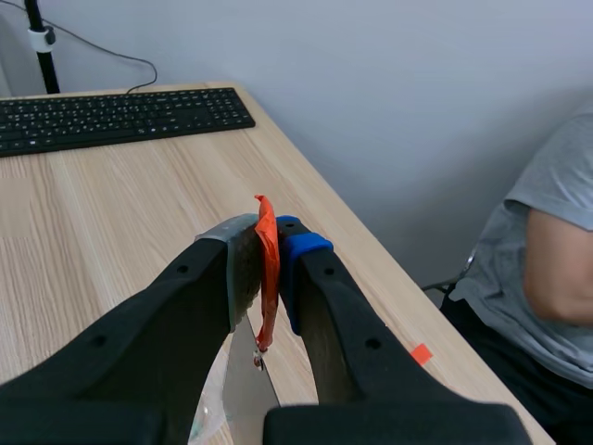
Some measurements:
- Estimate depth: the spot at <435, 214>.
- roughly 961 mm
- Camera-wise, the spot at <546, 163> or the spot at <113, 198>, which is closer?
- the spot at <113, 198>
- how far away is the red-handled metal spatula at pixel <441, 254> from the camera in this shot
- I can't answer that: there isn't a red-handled metal spatula in the photo.
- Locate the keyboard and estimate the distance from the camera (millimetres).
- <121, 115>, 602 mm
